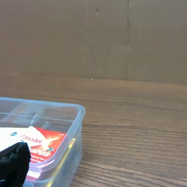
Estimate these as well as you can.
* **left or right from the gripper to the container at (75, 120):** Left
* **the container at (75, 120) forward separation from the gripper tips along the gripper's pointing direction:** 5.5 inches
